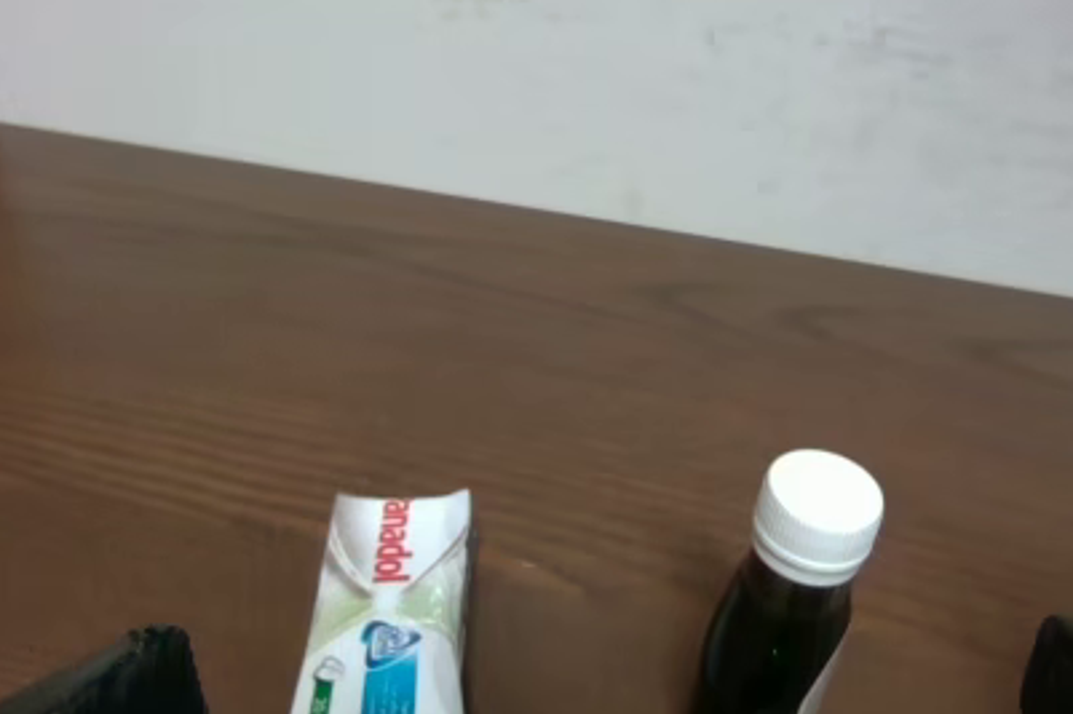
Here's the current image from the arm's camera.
Query: Jaw opening for the white cap?
[a] 14 millimetres
[b] 119 millimetres
[c] 58 millimetres
[d] 28 millimetres
Result: [d]
Query: Estimate how far the white cap at x=820, y=498 lies from the dark bottle at x=779, y=624 in the physical scene.
[a] 35 millimetres
[b] 56 millimetres
Result: [a]
